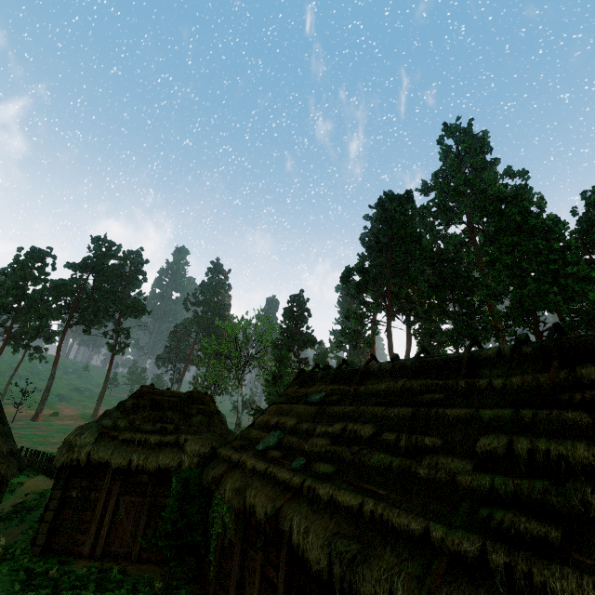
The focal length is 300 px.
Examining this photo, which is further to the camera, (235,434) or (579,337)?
(235,434)

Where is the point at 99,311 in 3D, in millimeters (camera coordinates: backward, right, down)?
(-57750, -38530, 2797)

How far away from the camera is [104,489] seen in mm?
12211

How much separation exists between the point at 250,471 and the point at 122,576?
5772 millimetres

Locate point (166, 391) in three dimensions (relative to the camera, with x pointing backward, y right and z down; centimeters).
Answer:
(-1523, -669, 483)

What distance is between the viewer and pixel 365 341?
1537 inches

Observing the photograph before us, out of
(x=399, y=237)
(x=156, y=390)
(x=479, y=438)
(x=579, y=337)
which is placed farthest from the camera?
(x=399, y=237)

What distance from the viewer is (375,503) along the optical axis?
5.66 meters

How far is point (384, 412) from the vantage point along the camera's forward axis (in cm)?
819

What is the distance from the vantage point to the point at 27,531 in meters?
13.1

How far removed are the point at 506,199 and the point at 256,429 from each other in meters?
35.5

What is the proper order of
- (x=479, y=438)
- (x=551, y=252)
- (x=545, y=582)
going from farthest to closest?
(x=551, y=252) > (x=479, y=438) > (x=545, y=582)

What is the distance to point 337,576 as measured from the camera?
525 centimetres

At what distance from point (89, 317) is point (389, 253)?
195ft

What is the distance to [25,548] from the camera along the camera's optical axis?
1156 centimetres

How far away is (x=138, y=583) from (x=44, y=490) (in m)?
13.1

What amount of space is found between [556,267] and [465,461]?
28998 mm

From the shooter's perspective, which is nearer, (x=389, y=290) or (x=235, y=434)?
(x=235, y=434)

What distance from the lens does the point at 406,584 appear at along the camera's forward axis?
14.1 ft

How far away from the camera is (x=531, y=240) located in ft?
103

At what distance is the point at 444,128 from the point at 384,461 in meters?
69.7

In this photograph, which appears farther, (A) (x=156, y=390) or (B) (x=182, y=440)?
(A) (x=156, y=390)

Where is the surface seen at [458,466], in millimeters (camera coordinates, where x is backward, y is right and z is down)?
(-5445, 2952, 3089)
